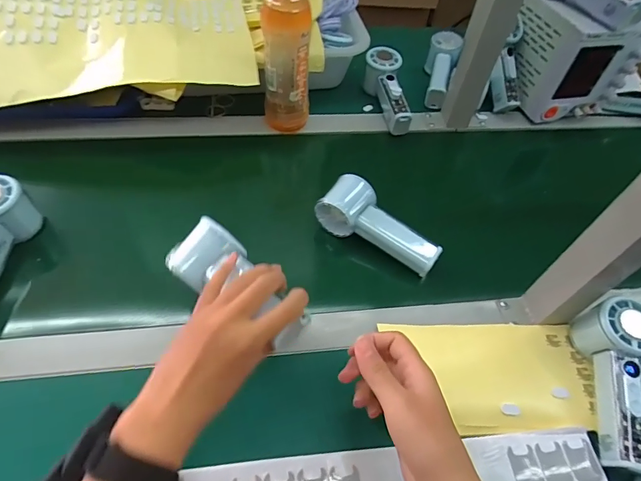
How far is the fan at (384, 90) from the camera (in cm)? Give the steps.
Edges: (379, 46), (394, 135)
Real span ≈ 14.7 cm
Apparent span = sqrt((394 - 379)^2 + (135 - 46)^2) = 90 px
Focal length ≈ 400 px
Depth = focal length * real span / apparent span = 400 * 14.7 / 90 = 65.3 cm
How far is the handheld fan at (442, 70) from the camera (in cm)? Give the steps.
Edges: (450, 30), (430, 109)
Real span ≈ 14.0 cm
Apparent span = sqrt((450 - 430)^2 + (109 - 30)^2) = 81 px
Depth = focal length * real span / apparent span = 400 * 14.0 / 81 = 69.1 cm
